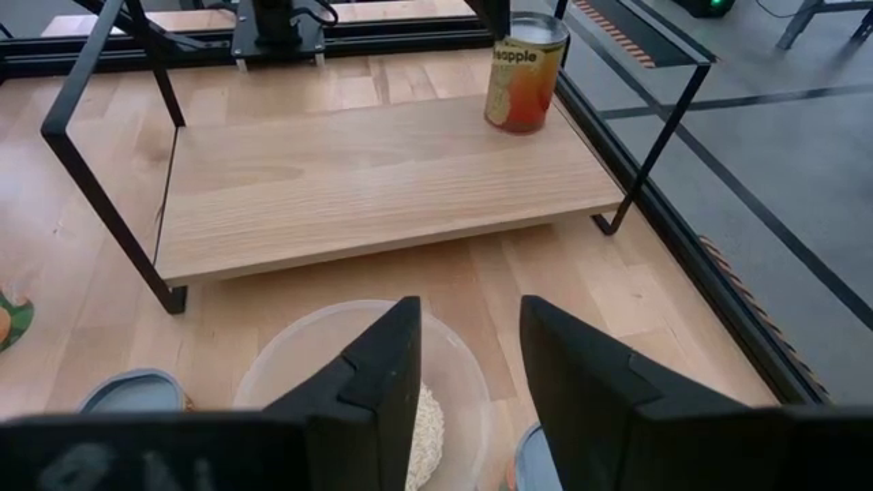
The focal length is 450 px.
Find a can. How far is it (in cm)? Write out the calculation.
Location: (528, 52)
Endpoints: (492, 63), (555, 80)
Apparent size = sqrt((555 - 492)^2 + (80 - 63)^2) = 65 px
Real size: about 6.3 cm
Distance = focal length * real size / apparent size = 450 * 6.3 / 65 = 43.6 cm
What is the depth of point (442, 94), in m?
0.598
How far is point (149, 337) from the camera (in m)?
0.347
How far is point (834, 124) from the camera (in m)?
2.249
